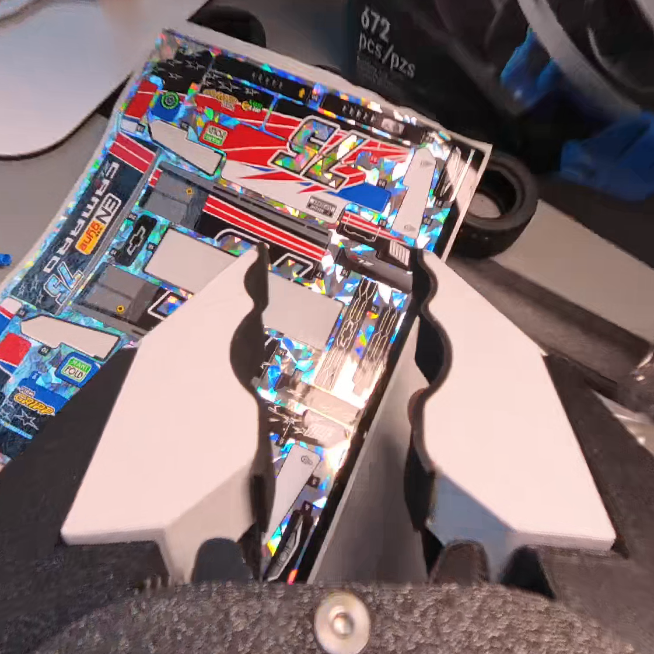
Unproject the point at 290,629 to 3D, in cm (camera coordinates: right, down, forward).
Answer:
(-0.4, 3.1, 5.2)

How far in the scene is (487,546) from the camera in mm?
67

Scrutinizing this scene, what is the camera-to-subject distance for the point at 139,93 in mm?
208

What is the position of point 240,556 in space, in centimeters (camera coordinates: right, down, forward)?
(-1.1, 2.8, 6.2)

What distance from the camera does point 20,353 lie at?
7.41 inches

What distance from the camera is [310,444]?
0.178m

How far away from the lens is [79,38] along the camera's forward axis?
0.782 feet

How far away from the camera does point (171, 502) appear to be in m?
0.068

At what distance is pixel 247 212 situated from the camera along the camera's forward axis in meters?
0.200

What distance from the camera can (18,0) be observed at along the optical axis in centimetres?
23.9

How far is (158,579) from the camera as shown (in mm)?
64

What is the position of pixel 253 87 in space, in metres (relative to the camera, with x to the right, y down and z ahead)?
(-0.032, -0.107, 0.202)
